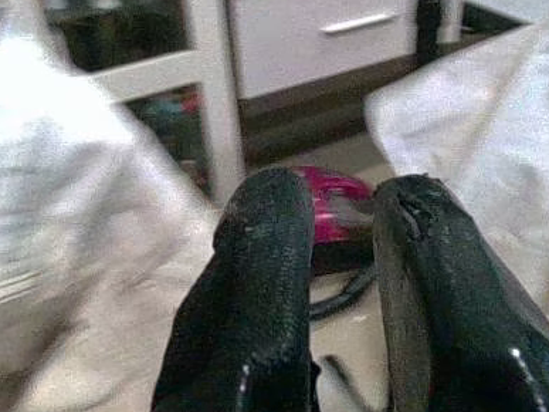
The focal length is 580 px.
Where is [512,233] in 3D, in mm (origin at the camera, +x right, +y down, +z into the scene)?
(159, 19, 382)

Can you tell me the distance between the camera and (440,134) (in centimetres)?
41.5

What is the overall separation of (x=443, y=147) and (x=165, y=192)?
0.21m

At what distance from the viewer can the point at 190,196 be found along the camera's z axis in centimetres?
31.1

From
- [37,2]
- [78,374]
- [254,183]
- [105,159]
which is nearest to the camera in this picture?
[254,183]

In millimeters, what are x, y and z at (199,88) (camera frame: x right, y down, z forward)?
(-132, -205, 1001)

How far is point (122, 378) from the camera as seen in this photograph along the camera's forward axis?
38.7cm

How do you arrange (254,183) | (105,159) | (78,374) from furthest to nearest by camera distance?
(78,374) → (105,159) → (254,183)

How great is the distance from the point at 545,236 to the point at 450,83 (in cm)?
12.8

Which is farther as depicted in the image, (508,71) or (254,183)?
(508,71)

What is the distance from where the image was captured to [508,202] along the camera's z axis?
1.250ft

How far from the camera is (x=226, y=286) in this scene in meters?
0.07

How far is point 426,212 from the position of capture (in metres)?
0.08

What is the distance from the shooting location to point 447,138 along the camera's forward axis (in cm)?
41.0

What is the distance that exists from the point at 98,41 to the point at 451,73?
65.7 cm

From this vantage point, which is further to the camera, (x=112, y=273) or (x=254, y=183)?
(x=112, y=273)

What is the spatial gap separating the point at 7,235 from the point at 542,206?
31.5 centimetres

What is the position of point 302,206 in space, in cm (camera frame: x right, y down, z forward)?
(0.4, 0.0, 8.5)

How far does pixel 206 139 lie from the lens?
1.07 m

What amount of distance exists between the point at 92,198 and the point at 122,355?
0.12 m

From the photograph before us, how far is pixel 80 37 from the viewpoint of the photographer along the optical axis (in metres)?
0.89

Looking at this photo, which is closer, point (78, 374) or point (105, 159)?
point (105, 159)

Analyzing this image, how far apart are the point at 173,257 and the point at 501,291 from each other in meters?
0.27
